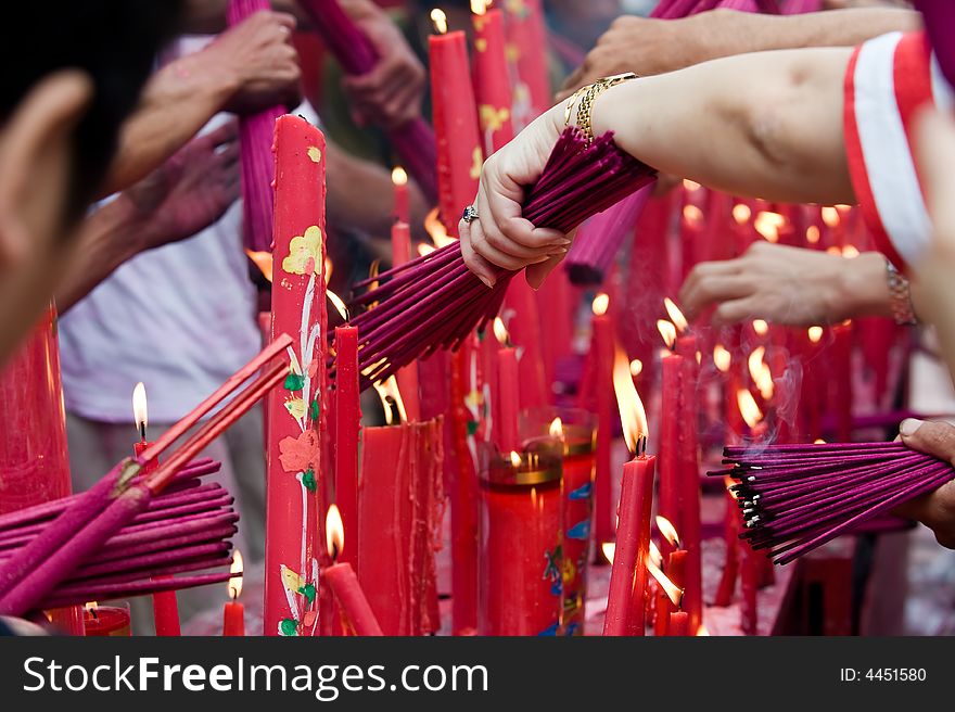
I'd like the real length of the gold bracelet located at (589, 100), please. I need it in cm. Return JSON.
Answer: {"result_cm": 6.0}
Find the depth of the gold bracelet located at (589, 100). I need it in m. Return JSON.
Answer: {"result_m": 1.372}
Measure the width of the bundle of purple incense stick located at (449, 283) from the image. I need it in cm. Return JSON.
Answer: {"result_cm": 5.4}
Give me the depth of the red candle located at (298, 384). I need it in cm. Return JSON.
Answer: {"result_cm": 128.9}
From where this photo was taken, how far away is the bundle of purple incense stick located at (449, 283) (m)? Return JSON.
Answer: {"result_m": 1.449}
